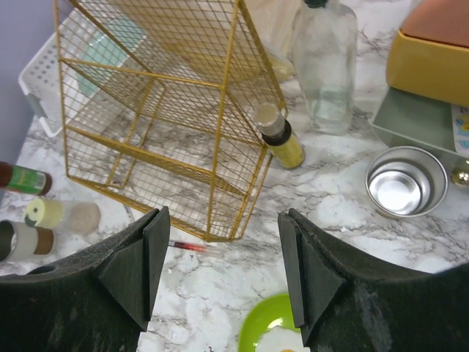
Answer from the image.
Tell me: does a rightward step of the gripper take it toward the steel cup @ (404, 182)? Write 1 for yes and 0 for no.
1
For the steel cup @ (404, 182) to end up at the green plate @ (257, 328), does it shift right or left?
left
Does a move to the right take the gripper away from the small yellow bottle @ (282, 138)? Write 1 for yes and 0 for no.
0
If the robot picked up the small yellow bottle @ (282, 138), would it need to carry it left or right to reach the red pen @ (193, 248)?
left
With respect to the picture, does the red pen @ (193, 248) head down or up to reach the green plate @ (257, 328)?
down
